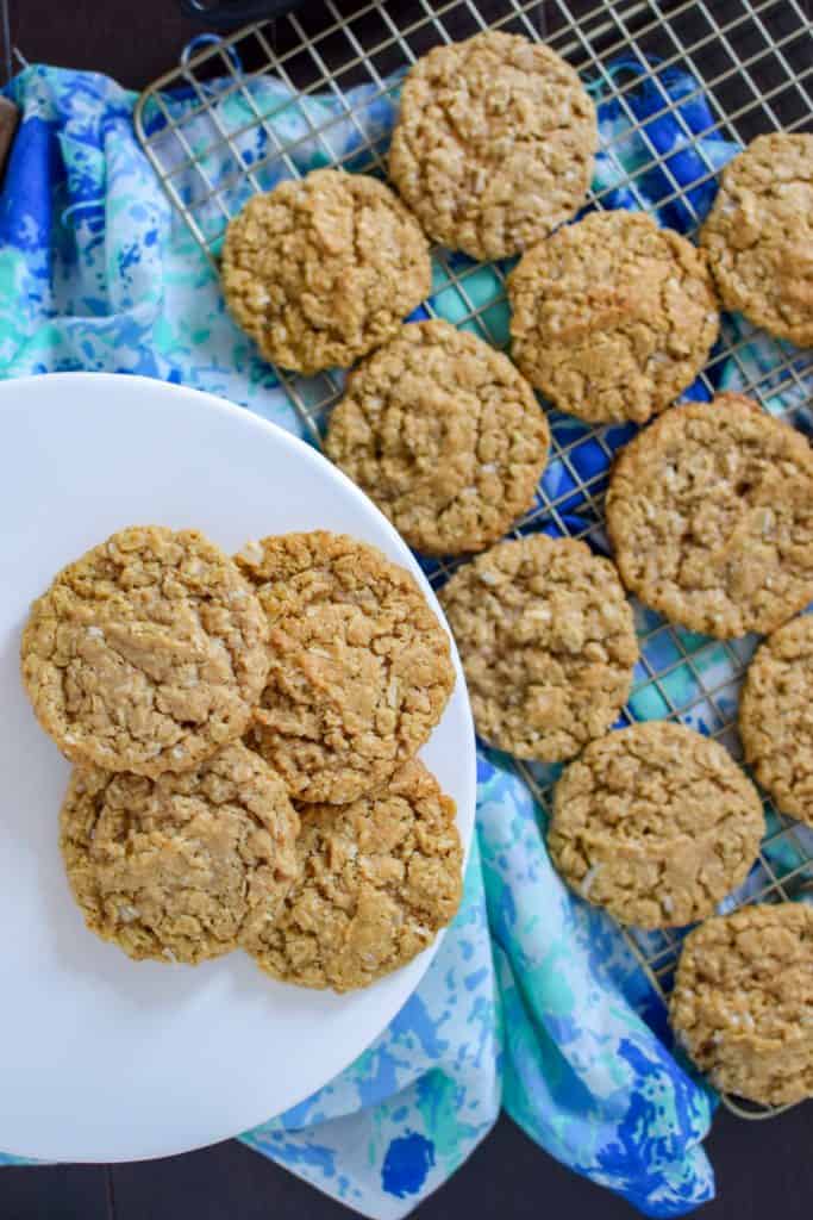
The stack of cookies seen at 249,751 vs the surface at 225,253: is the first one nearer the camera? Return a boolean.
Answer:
True
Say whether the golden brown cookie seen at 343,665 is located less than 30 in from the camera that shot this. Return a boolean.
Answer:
True
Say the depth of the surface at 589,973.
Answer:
24.4 in.
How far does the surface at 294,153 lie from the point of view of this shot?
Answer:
24.3 in.
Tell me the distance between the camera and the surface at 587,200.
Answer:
24.3 in.
